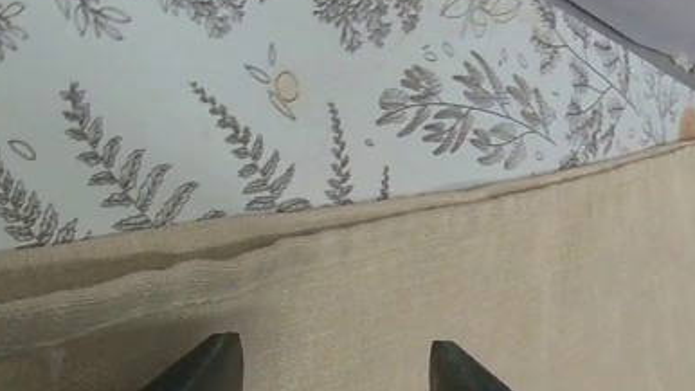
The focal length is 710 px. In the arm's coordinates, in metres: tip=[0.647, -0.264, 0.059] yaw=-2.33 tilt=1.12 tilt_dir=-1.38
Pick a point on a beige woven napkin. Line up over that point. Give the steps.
Beige woven napkin: at (575, 278)
Going straight down, the gripper lands at: (248, 340)
Error right in the image ≈ 0.183 m
Error up in the image ≈ 0.006 m
Image right, in the arm's axes = (cos(yaw), sin(yaw)) = (cos(-2.33), sin(-2.33)) = (-0.688, -0.725)
Image up, in the arm's axes = (-sin(yaw), cos(yaw)) = (0.725, -0.688)
Move = error right · image right + error up · image up = 0.183 · (-0.688, -0.725) + 0.006 · (0.725, -0.688) = (-0.122, -0.137) m
Goal = tip + move = (0.647, -0.264) + (-0.122, -0.137) = (0.525, -0.401) m
Distance to move = √((-0.122)² + (-0.137)²) = 0.183 m
Already lined up (within 0.02 m)? 0.183 ≥ 0.02, so no
